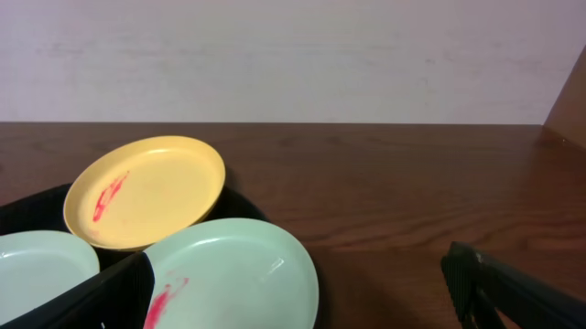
<question>how much to nudge the hand left or right for the yellow plate seen at (146, 192)
(Unit: mm) A rough figure will do.</question>
<answer>left 180</answer>
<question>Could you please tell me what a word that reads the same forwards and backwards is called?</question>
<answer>A palindrome</answer>
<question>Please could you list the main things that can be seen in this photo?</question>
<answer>There are a yellowish plate and a pale greenish plate with reddish marks, part of another pale plate, something dark beneath them, a brown wood-like surface, a pale wall and two black gripper fingers.</answer>
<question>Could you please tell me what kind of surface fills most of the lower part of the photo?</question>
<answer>It is a dark brown surface with a wood-like grain.</answer>
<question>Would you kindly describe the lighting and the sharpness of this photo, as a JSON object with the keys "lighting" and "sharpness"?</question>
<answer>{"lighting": "soft and fairly even", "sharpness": "reasonably clear"}</answer>
<question>Camera-to-yellow plate seen at (146, 192) range, in mm? A rough figure will do. Leave out the unit.</question>
<answer>368</answer>
